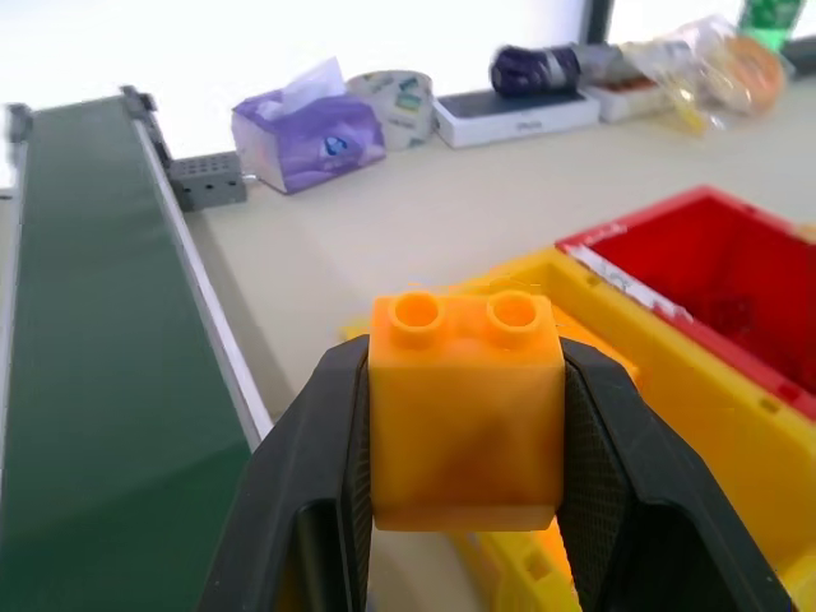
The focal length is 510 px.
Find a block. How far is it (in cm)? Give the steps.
Pixel: (466, 411)
Edges: (467, 292), (467, 531)
Apparent size = 531 - 292 = 239 px
Actual size ~ 4.1 cm
Depth = focal length * actual size / apparent size = 510 * 4.1 / 239 = 8.7 cm
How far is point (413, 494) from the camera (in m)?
0.082
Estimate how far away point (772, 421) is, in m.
0.169
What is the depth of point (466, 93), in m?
0.580
